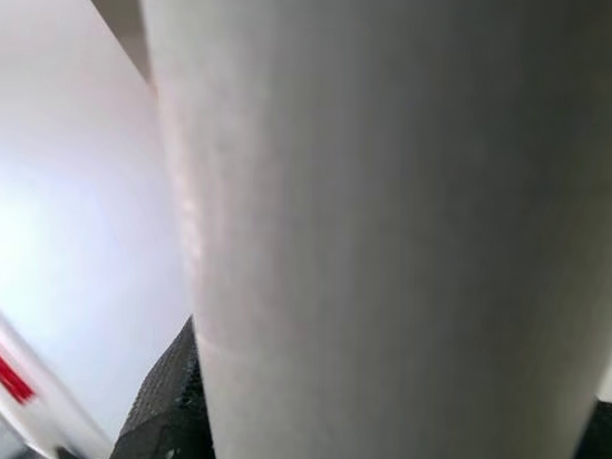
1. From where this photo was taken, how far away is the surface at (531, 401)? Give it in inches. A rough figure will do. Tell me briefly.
Somewhere near 2 inches.
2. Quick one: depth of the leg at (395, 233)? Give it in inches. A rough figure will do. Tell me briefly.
Estimated at 2 inches.
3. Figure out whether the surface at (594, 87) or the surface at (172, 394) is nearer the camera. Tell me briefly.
The surface at (594, 87), I think.
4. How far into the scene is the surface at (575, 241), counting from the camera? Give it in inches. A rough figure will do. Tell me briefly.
I'd say 2 inches.
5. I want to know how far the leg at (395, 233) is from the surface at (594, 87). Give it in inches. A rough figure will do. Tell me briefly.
Just about 1 inch.
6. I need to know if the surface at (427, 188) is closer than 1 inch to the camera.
No.
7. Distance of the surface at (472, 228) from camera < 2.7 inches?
Yes.
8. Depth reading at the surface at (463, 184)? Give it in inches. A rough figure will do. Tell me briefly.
I'd estimate 2 inches.
